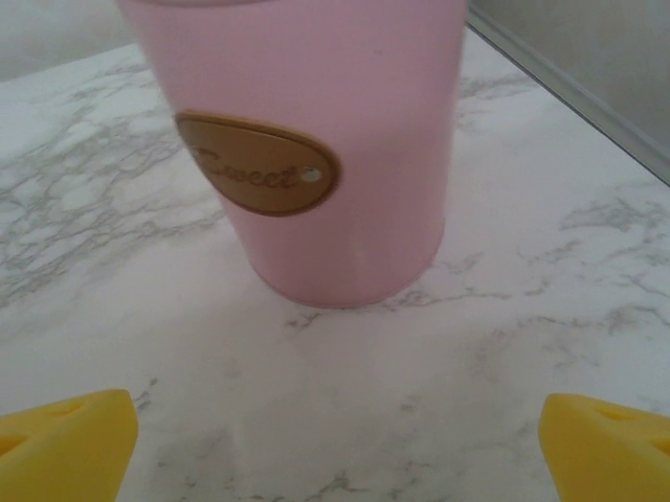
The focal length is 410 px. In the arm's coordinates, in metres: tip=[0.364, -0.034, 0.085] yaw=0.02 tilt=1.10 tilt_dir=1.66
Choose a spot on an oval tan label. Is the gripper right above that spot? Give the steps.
Oval tan label: pixel (258, 164)
Spot straight below the gripper: (365, 475)
Gap right in the image ~ -0.021 m
Gap up in the image ~ 0.066 m
Image right, in the arm's axes = (cos(yaw), sin(yaw)) = (cos(0.02), sin(0.02)) = (1.000, 0.020)
Image up, in the arm's axes = (-sin(yaw), cos(yaw)) = (-0.020, 1.000)
Move = gap right * image right + gap up * image up = -0.021 * (1.000, 0.020) + 0.066 * (-0.020, 1.000) = (-0.022, 0.066) m
Goal = tip + move = (0.364, -0.034) + (-0.022, 0.066) = (0.342, 0.032) m
Length of the move = sqrt((-0.022)**2 + 0.066**2) = 0.070 m
Lined up (within 0.02 m)? 0.070 >= 0.02, so no
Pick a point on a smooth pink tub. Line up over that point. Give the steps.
Smooth pink tub: pixel (314, 157)
Spot straight below the gripper: (365, 475)
Gap right in the image ~ -0.004 m
Gap up in the image ~ 0.064 m
Image right, in the arm's axes = (cos(yaw), sin(yaw)) = (cos(0.02), sin(0.02)) = (1.000, 0.020)
Image up, in the arm's axes = (-sin(yaw), cos(yaw)) = (-0.020, 1.000)
Move = gap right * image right + gap up * image up = -0.004 * (1.000, 0.020) + 0.064 * (-0.020, 1.000) = (-0.005, 0.064) m
Goal = tip + move = (0.364, -0.034) + (-0.005, 0.064) = (0.359, 0.030) m
Length of the move = sqrt((-0.005)**2 + 0.064**2) = 0.064 m
Lined up to begin with (within 0.02 m)? 0.064 >= 0.02, so no
